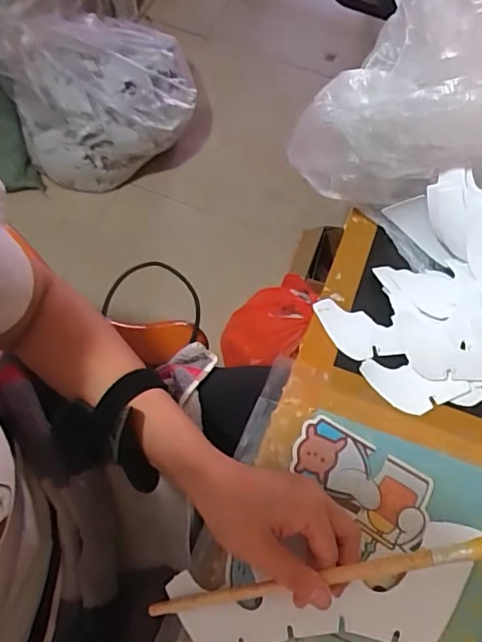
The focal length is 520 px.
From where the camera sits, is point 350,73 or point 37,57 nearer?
point 350,73

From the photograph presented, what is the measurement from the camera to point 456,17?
385 mm

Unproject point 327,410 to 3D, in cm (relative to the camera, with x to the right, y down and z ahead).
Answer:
(7.4, 7.6, 43.3)

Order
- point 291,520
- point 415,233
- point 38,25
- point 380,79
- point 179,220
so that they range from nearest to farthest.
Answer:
1. point 291,520
2. point 380,79
3. point 415,233
4. point 38,25
5. point 179,220

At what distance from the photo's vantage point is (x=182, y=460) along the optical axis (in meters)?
0.361

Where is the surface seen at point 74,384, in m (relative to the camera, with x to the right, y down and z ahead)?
(-0.129, 0.050, 0.407)

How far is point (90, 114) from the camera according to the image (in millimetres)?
1234

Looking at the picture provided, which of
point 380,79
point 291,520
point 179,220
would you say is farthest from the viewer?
point 179,220

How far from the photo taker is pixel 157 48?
4.449 ft

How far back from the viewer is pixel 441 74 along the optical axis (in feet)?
1.306

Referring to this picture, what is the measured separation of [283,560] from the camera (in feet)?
1.115

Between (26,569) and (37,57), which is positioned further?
(37,57)

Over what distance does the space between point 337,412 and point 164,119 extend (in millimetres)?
1060

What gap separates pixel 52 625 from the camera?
46.4 cm

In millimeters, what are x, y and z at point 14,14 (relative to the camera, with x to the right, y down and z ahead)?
(-516, -700, 1227)

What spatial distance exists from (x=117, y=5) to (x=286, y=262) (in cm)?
91.3

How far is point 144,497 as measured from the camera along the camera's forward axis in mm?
519

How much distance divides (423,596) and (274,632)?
0.113 m

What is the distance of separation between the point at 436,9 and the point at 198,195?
43.52 inches

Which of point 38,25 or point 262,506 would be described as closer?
point 262,506

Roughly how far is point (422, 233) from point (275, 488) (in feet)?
0.923

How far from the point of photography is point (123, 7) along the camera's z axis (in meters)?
1.559

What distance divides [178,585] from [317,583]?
112mm
